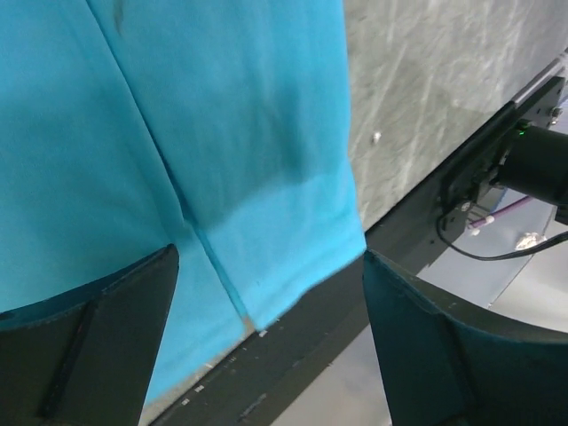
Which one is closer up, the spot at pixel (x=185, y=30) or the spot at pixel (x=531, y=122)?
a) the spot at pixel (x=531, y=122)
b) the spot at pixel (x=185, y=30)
b)
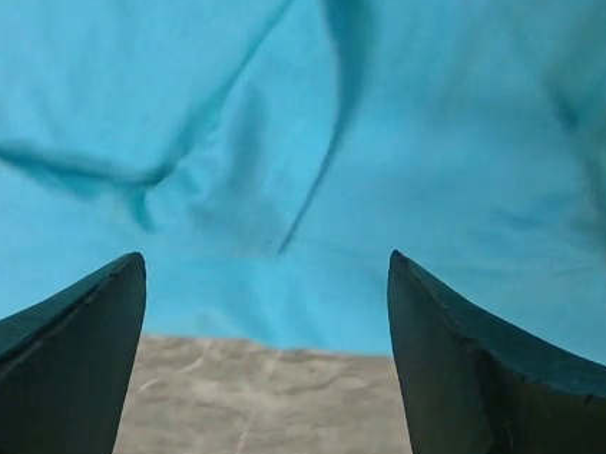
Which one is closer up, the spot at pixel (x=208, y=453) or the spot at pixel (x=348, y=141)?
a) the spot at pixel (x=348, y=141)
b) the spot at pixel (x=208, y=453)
a)
